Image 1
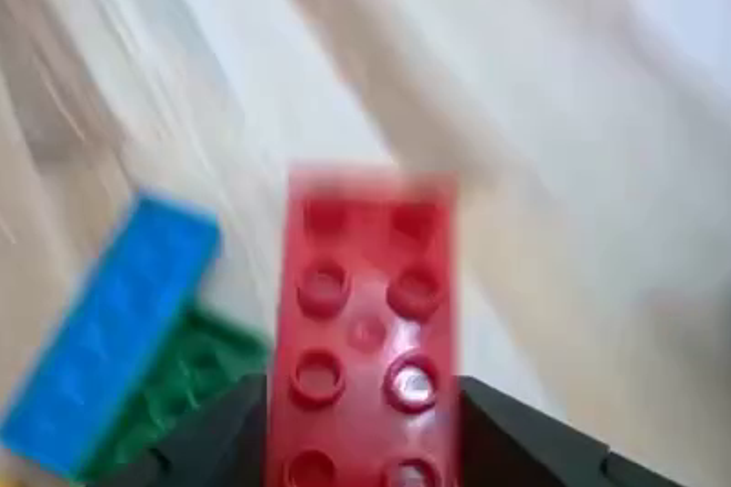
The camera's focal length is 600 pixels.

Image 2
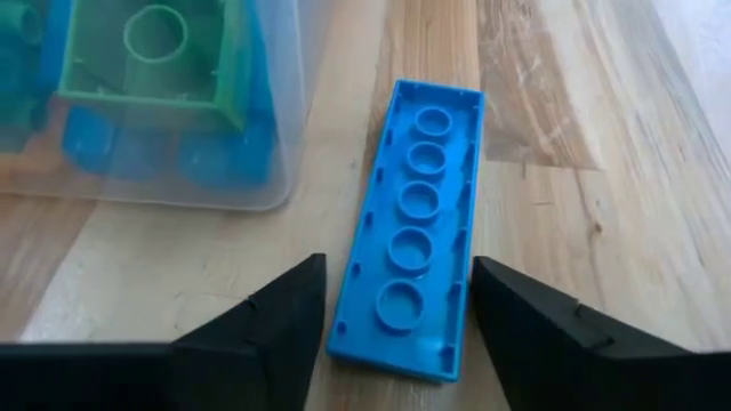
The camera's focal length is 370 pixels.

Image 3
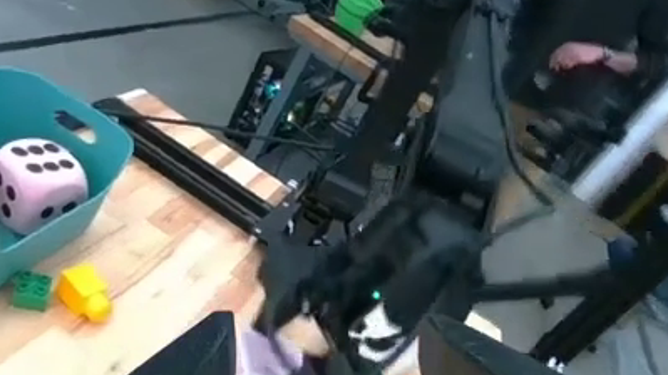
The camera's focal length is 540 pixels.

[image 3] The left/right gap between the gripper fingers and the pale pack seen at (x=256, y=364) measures 35 mm left.
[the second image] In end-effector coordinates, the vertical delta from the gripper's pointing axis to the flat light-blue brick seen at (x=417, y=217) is 18 mm up.
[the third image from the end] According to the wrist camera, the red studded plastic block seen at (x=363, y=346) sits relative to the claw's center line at 11 mm up.
